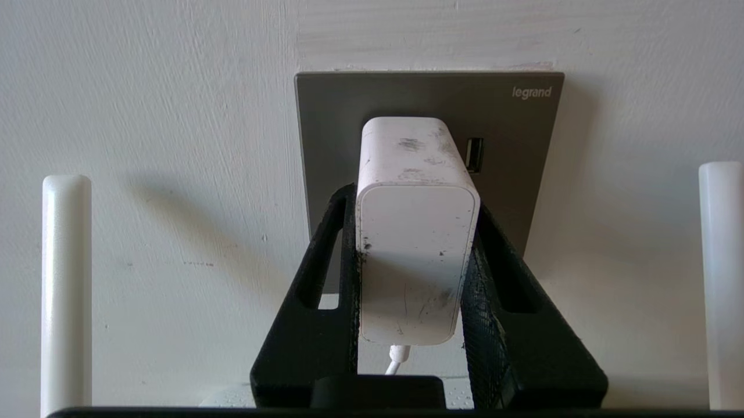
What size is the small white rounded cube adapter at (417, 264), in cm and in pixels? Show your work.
Actual size ≈ 7.3 cm
Opposite edges: (417, 117), (417, 345)
Apparent size = 345 - 117 = 228 px
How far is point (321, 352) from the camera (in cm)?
6.9
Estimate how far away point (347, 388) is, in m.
0.061
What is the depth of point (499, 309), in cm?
7.9
